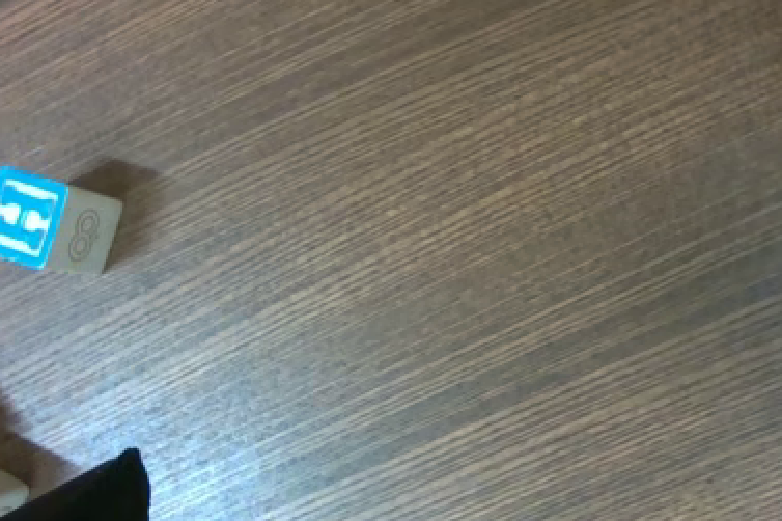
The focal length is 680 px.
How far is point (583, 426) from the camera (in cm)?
22.4
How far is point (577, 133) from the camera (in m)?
0.235
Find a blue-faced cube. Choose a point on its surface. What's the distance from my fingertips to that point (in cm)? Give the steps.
Where the fingertips would meet: at (471, 494), depth ≈ 9.5 cm
Blue-faced cube: at (48, 225), depth ≈ 22.7 cm
Ahead = object depth - fingertip depth = 22.7 - 9.5 = 13.2 cm
Right of the fingertips ≈ -14.4 cm
Down from the fingertips ≈ -4.2 cm
Distance = √(ahead² + right² + down²) = √(13.2² + (-14.4)² + (-4.2)²) = 20.0 cm
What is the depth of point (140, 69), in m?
0.263
